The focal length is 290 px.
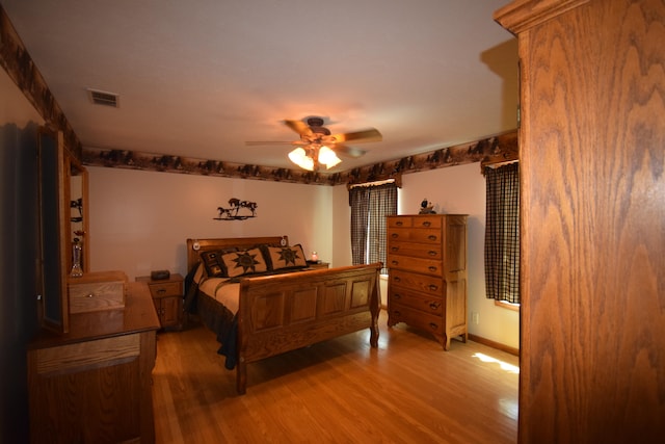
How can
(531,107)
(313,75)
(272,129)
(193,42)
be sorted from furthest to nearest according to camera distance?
(272,129), (313,75), (193,42), (531,107)

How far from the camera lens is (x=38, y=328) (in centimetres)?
166

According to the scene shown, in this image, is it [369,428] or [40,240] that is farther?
[369,428]

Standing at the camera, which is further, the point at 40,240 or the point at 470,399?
the point at 470,399

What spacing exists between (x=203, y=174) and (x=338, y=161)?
8.97 ft

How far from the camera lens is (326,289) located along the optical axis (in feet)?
9.93

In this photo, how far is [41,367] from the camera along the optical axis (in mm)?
1388

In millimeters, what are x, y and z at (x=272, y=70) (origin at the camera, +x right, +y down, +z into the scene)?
(-362, -918, 1784)

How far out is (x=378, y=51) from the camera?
5.20 ft

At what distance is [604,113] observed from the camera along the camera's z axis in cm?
56

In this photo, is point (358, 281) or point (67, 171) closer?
point (67, 171)

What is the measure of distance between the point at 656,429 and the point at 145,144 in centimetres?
434

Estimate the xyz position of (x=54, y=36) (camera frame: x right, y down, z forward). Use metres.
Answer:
(-1.38, -0.92, 1.46)

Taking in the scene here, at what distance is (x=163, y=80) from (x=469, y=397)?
10.8 ft

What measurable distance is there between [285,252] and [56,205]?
318 cm

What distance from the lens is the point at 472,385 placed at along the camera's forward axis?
8.57ft

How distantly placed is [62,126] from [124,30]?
1.77 metres

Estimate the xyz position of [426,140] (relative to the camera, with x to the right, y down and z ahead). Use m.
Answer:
(1.10, -0.95, 3.44)

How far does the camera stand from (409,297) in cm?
369

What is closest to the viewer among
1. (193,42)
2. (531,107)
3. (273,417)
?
(531,107)

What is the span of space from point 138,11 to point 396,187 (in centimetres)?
369

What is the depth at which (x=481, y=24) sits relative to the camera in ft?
4.49

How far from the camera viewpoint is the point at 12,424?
1467 millimetres
